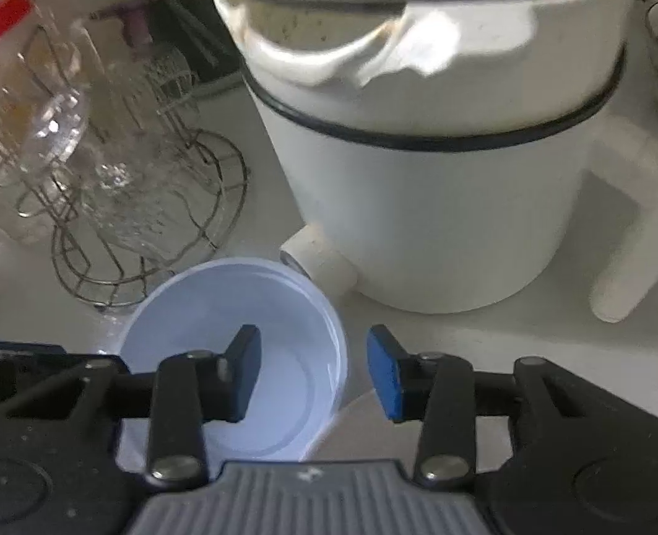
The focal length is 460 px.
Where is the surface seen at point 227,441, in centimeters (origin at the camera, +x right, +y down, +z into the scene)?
(-5.2, 9.3, 22.5)

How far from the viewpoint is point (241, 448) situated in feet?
0.731

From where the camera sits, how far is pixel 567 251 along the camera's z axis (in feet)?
0.797

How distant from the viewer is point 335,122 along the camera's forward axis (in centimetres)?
13.9

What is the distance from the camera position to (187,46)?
13.24 inches

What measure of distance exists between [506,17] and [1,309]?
38.3 cm

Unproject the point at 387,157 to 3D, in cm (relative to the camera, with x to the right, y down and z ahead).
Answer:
(1.8, -3.4, 14.0)

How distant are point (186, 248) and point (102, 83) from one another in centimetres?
12.6

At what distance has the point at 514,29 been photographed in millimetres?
83

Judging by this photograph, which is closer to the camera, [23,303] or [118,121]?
[118,121]

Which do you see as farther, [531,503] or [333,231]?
[333,231]

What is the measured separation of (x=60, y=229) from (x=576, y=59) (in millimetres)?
365

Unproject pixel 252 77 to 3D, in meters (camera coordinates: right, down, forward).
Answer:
(-0.029, -0.072, 0.162)

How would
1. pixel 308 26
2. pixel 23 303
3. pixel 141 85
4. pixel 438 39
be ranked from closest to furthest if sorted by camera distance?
pixel 438 39 < pixel 308 26 < pixel 141 85 < pixel 23 303

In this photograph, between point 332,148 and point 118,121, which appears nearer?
point 332,148

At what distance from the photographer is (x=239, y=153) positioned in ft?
1.074

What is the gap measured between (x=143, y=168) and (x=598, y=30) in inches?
8.15

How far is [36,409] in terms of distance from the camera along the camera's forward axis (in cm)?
7.1

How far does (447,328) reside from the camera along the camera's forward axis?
23.8cm

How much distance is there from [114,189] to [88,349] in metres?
0.119

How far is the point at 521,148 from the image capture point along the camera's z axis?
0.131 m

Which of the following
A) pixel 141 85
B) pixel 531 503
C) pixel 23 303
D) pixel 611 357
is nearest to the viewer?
pixel 531 503

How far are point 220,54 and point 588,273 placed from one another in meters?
0.333
